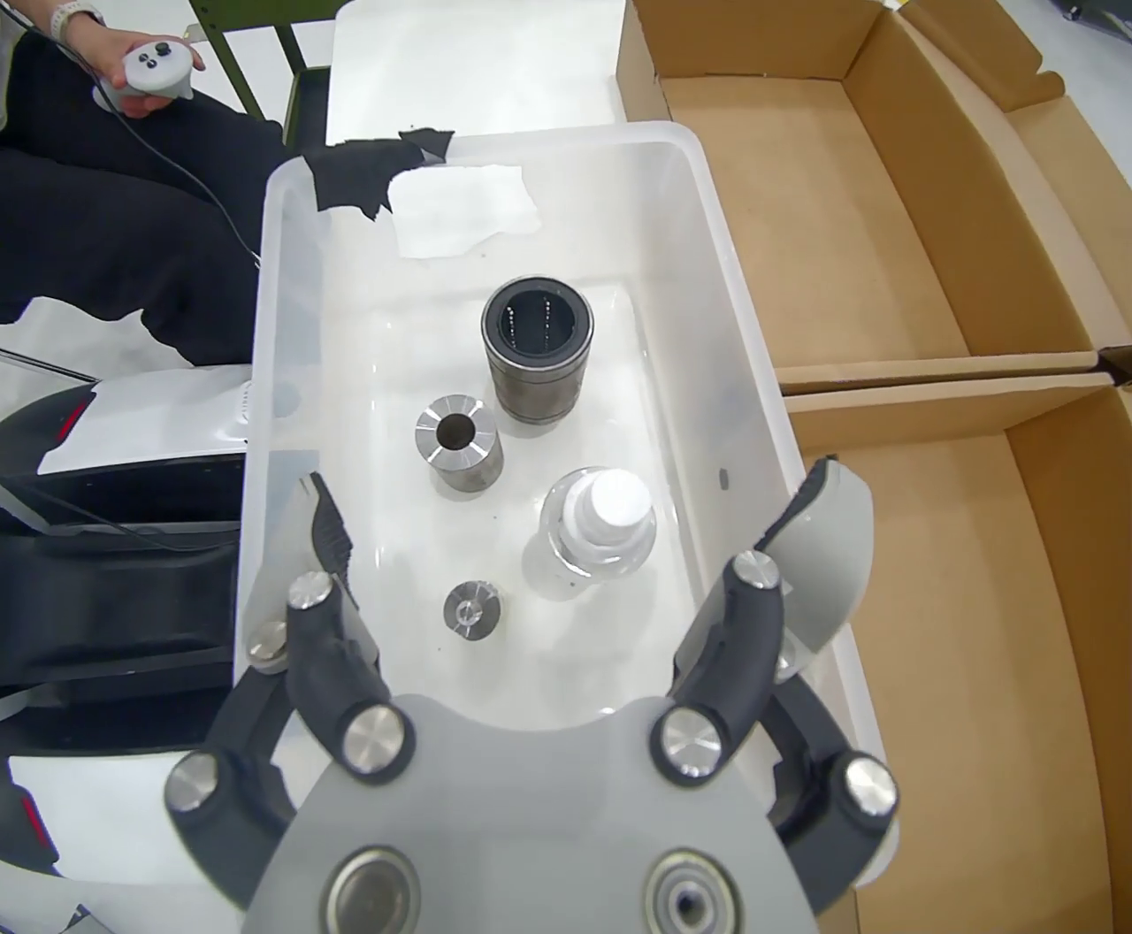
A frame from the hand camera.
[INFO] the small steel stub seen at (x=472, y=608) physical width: 25 millimeters
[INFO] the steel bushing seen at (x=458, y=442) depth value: 208 millimeters
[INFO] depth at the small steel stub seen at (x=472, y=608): 181 millimeters
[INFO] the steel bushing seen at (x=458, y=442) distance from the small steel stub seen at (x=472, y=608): 78 millimeters
